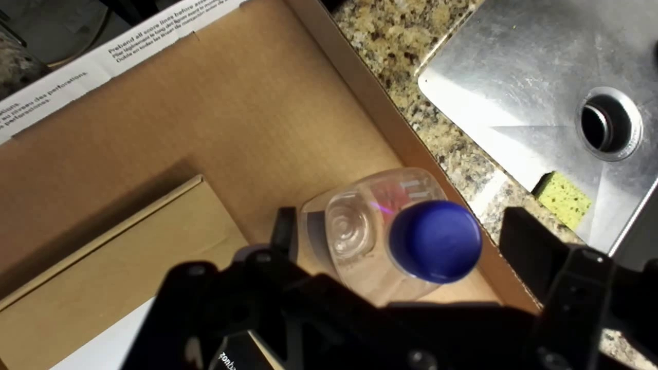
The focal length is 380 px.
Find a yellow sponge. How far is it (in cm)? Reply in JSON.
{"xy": [562, 200], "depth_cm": 51.3}
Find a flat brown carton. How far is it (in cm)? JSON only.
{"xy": [154, 257], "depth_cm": 25.8}
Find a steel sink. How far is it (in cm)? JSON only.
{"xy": [513, 97], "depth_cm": 53.6}
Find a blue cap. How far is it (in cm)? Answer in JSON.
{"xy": [436, 242], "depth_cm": 13.3}
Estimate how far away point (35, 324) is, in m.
0.240
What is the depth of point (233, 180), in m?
0.298
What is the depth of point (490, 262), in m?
0.307
